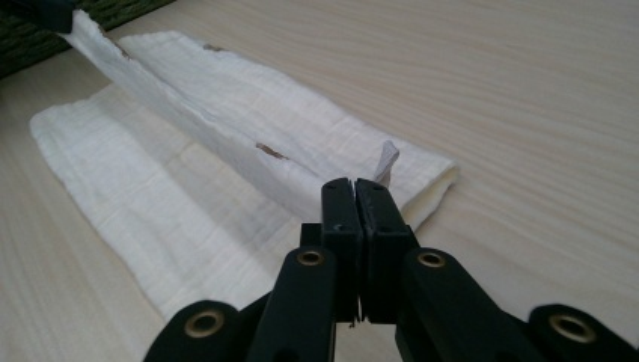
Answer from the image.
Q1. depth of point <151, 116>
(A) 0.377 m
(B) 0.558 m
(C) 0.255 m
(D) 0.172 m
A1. C

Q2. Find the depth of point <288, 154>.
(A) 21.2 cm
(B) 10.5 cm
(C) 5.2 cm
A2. A

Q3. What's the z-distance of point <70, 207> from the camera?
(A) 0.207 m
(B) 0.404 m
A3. A

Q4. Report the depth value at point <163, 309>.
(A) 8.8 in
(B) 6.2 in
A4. B

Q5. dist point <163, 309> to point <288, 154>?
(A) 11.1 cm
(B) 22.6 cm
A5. A

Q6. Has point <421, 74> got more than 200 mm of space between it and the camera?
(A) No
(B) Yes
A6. B

